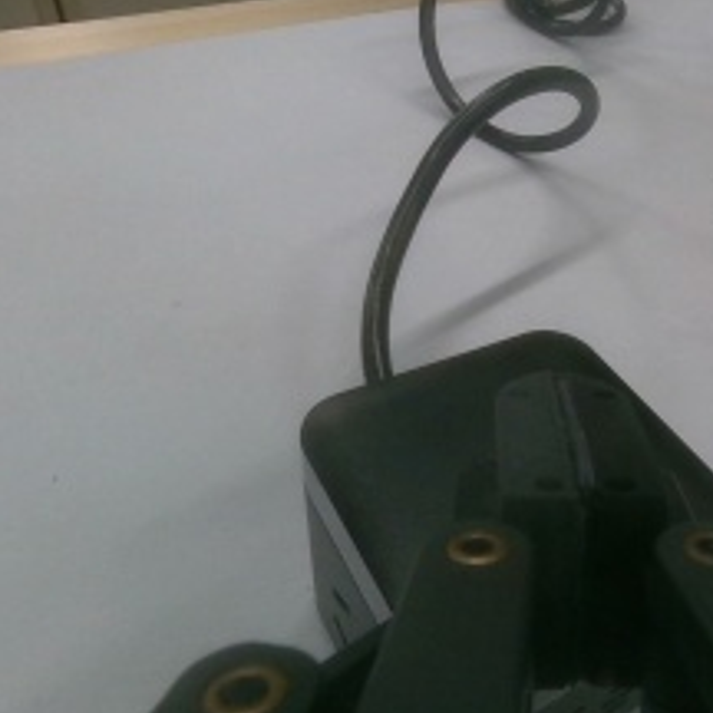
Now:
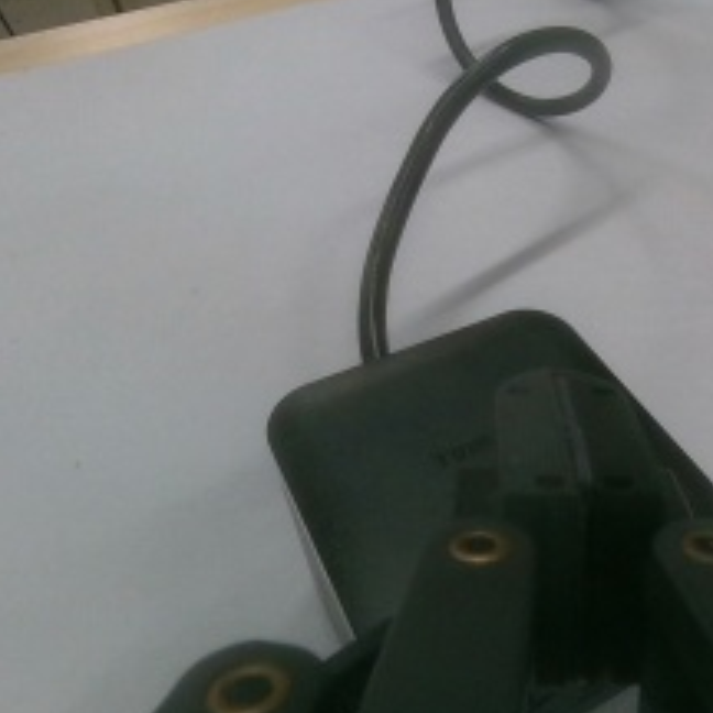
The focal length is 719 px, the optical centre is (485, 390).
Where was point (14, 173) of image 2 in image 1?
out of view
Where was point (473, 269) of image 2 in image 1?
[461, 296]
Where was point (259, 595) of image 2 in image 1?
[254, 619]
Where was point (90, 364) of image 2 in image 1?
[66, 375]
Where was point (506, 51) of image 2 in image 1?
[508, 87]
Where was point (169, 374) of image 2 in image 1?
[152, 389]
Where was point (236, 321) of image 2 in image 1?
[221, 337]
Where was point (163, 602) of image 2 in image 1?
[151, 626]
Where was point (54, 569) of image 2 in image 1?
[29, 590]
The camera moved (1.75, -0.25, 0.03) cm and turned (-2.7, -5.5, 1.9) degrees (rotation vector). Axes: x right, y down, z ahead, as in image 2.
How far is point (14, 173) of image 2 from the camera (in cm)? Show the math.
Same point in image 1: out of view, so can't triangulate
Depth ≈ 26.7 cm
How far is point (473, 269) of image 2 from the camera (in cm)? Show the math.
Same point in image 1: (461, 296)
Lens distortion: small
Corrected for the turn = (461, 296) rotated by (2.7, 5.5, -1.9) degrees = (526, 261)
Disparity in x = 526 − 473 = 53 px
Pixels from centre = 526 − 485 = 41 px
Depth = (focal length × move right − pixels from centre × move ahead) ÷ disparity = (719 × 1.75 − 41 × 0.03) ÷ 53 = (1258.25 − 1.23) ÷ 53 = 1257.02 ÷ 53 = 23.7 cm
